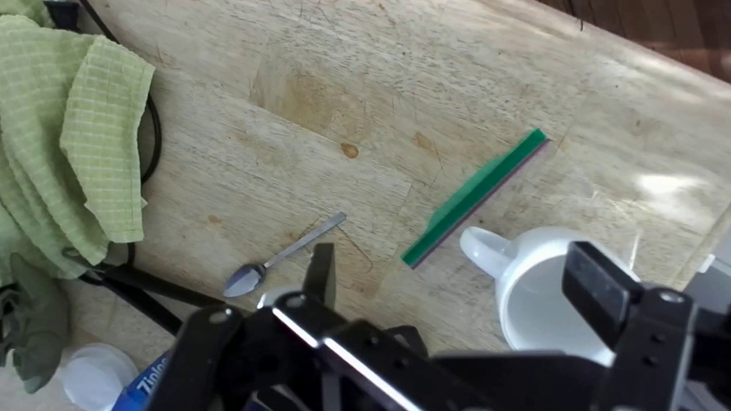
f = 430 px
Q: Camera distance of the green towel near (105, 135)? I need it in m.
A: In camera coordinates, the green towel near (105, 135) has a depth of 0.400 m.
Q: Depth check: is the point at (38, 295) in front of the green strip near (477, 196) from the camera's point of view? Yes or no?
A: no
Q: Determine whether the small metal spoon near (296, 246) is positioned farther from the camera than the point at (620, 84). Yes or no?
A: yes
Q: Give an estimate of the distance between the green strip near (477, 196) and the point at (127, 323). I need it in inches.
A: The straight-line distance between the green strip near (477, 196) and the point at (127, 323) is 15.9 in.
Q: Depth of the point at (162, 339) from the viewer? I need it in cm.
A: The depth of the point at (162, 339) is 47.4 cm.
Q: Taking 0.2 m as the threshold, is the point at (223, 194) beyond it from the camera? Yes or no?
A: yes
